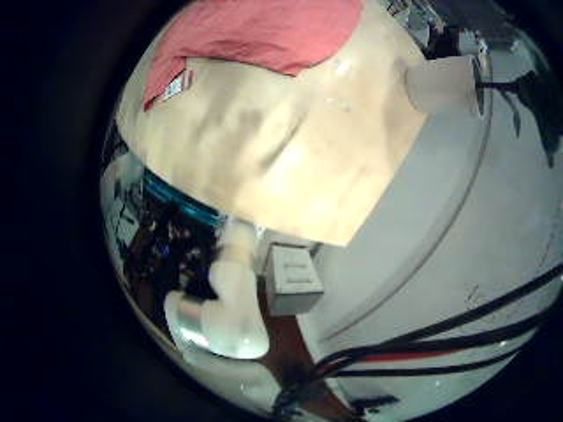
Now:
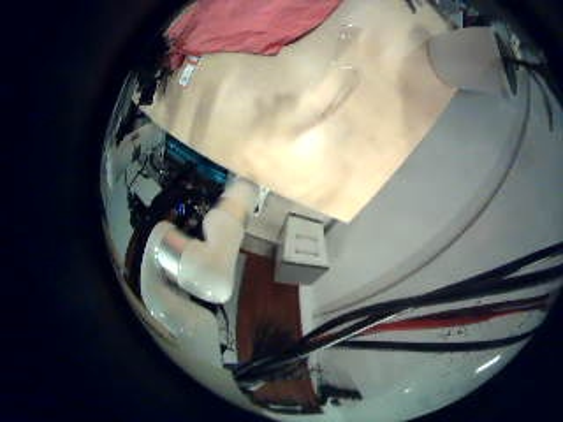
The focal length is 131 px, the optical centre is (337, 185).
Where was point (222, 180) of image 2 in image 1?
[210, 221]
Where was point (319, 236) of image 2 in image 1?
[307, 262]
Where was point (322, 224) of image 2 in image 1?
[307, 249]
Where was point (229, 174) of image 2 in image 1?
[221, 216]
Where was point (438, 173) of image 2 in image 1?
[413, 184]
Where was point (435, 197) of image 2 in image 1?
[414, 207]
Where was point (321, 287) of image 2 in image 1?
[319, 312]
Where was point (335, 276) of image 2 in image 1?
[330, 299]
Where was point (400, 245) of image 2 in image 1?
[390, 255]
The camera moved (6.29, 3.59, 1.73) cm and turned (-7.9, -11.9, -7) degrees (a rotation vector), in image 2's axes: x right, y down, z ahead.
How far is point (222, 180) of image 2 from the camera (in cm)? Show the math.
Same point in image 1: (210, 221)
Lens distortion: too large to triangulate
Depth by eye ≈ 33.8 cm
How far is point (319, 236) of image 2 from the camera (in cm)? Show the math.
Same point in image 1: (307, 262)
Lens distortion: too large to triangulate
Depth by eye ≈ 119.3 cm
